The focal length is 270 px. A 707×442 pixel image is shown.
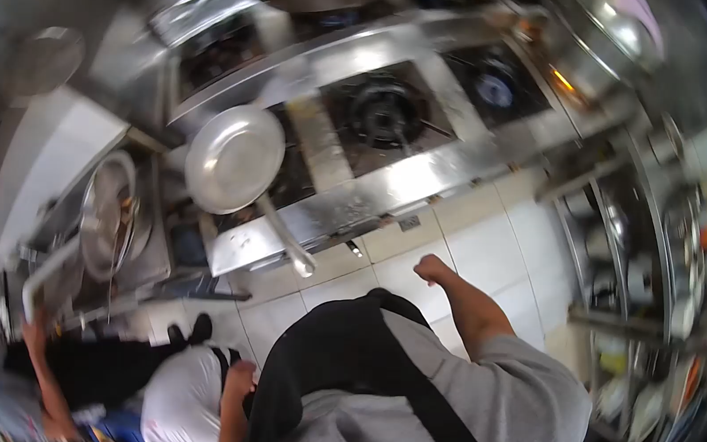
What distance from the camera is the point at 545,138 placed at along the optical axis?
721 mm

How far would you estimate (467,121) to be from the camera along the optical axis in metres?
0.667

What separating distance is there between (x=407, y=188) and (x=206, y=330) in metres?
1.447

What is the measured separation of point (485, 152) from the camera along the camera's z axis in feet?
2.265

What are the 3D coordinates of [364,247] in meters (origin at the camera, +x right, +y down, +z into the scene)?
(0.058, 0.135, 1.403)

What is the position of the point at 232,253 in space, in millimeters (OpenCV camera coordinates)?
(-325, 88, 679)

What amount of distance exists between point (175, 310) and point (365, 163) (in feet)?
5.200

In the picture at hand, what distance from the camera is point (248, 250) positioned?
26.67 inches

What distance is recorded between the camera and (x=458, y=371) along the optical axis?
20.8 centimetres

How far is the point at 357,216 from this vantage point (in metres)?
0.672

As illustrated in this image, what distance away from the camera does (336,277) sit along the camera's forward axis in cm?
141.5

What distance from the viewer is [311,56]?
76.6cm

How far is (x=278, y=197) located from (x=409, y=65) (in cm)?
56.5

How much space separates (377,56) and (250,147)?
48.6cm

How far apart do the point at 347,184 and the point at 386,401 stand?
0.535 meters

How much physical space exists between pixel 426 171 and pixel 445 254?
813 mm

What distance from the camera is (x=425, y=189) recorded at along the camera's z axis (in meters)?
0.678

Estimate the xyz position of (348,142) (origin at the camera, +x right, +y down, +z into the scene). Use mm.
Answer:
(-12, -218, 738)
